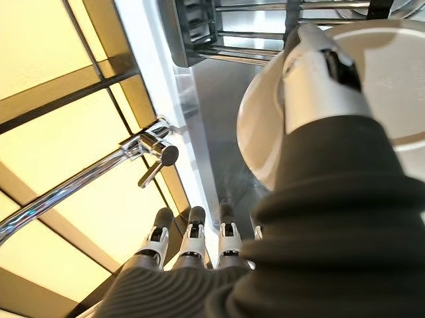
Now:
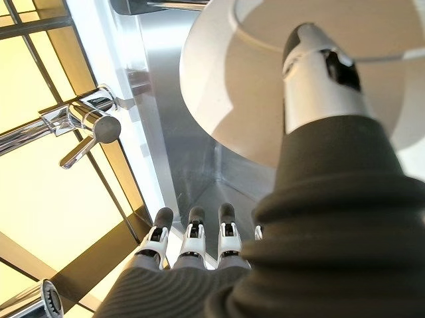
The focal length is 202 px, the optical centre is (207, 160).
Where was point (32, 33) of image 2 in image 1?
[111, 85]
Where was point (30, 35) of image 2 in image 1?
[110, 86]
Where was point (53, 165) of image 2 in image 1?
[123, 181]
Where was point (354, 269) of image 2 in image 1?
on the gripper
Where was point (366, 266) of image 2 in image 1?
on the gripper
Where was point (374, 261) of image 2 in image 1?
on the gripper
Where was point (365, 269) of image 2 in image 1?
on the gripper
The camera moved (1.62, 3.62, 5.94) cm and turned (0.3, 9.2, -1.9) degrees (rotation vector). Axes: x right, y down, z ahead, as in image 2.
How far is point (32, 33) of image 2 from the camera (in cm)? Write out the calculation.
In image 1: (111, 85)
Lens distortion: small
Without the rotation = (111, 85) rotated by (-0.3, -9.2, 1.9) degrees = (71, 75)
Shift in y = 75 - 33 = 42 px
Pixels from centre = 75 - 160 = -85 px
Depth = (focal length * move down - pixels from centre * move ahead) / shift = (202 * 3.62 - (-85) * 5.94) / 42 = (731.24 - (-504.9)) / 42 = 1236.14 / 42 = 29.4 cm
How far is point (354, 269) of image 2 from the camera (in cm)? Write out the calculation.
In image 1: it moves with the camera, so can't triangulate
Estimated depth: about 4.1 cm
